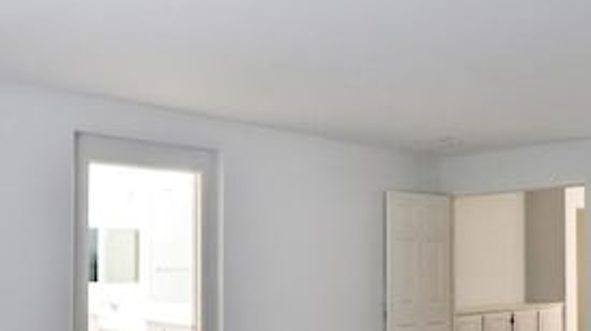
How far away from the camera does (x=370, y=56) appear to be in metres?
3.66

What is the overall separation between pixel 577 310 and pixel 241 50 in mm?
6646

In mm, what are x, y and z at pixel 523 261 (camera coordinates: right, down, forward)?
(2787, 1160, 8450)

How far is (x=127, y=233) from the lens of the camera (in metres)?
8.15

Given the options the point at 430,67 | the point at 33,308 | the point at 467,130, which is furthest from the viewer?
the point at 467,130

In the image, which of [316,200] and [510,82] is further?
[316,200]

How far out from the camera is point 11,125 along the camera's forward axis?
460cm

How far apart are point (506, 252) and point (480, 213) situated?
2.23ft

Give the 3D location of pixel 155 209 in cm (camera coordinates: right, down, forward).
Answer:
(-140, 48, 789)

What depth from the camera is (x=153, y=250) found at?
26.0ft

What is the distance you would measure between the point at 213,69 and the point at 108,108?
117cm

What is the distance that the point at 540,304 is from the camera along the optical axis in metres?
7.98

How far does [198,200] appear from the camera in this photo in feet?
17.7

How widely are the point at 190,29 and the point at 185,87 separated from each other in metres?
1.12

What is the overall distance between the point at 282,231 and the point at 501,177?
80.9 inches

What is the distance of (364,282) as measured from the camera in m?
6.20

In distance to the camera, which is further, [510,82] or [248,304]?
[248,304]

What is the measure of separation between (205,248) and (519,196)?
15.0 ft

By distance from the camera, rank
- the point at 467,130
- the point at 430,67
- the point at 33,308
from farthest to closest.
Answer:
1. the point at 467,130
2. the point at 33,308
3. the point at 430,67

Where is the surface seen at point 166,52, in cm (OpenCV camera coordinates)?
(-60, -53, 379)

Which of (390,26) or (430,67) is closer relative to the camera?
(390,26)

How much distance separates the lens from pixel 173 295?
7.65 metres

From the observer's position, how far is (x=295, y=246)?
19.0 ft
